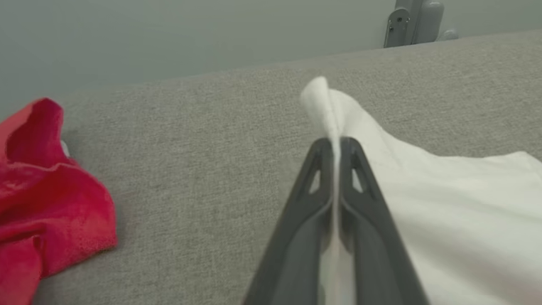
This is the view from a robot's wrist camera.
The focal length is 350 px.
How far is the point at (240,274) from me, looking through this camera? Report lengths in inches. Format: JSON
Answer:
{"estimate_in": 5.7}
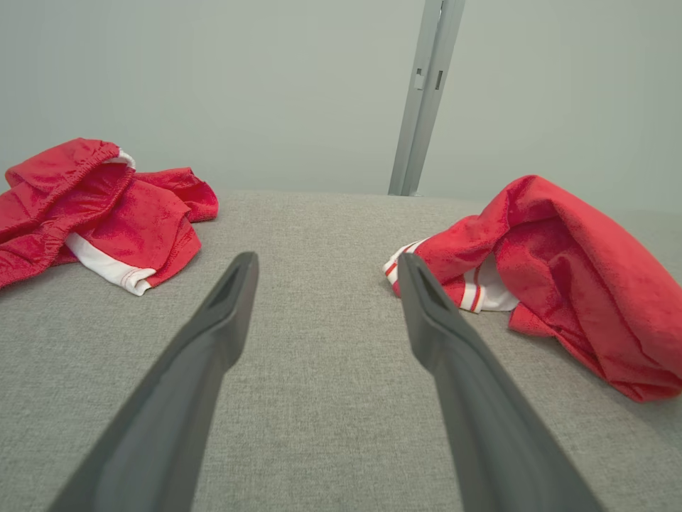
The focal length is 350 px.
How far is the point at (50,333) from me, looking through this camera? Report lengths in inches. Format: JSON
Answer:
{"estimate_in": 8.4}
